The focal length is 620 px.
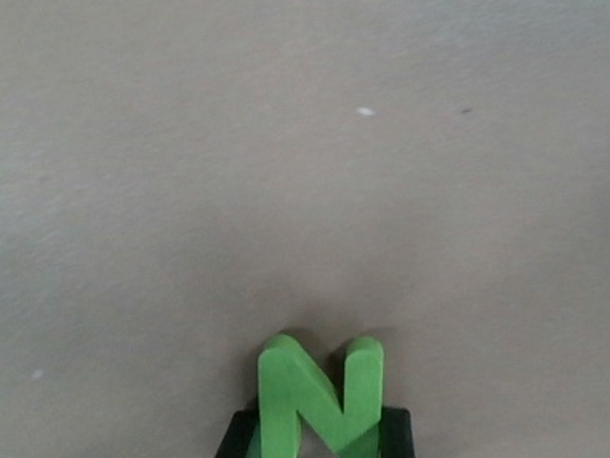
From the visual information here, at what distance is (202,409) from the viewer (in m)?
0.164

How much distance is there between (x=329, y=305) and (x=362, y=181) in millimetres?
32

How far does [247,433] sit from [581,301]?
0.090 meters

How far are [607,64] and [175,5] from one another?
4.14 inches

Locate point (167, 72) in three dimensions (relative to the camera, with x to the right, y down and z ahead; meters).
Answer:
(-0.032, -0.037, 0.150)

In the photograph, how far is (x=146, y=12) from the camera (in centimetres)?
14.8

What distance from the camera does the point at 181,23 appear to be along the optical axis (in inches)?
5.83

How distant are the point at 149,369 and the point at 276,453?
0.039 m

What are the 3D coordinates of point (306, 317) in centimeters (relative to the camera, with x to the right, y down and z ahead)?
(0.1, 2.3, 15.9)

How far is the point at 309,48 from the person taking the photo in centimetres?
14.8

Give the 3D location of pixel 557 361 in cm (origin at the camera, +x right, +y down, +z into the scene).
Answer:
(6.6, 3.5, 15.8)

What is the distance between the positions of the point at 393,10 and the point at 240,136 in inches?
1.87

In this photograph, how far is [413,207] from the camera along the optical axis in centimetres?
15.3

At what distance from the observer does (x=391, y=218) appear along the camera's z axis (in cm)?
15.3

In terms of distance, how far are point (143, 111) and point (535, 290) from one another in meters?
0.107

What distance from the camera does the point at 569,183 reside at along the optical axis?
0.150 meters

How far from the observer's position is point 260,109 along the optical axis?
0.494ft

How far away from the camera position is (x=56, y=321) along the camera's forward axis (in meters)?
0.162
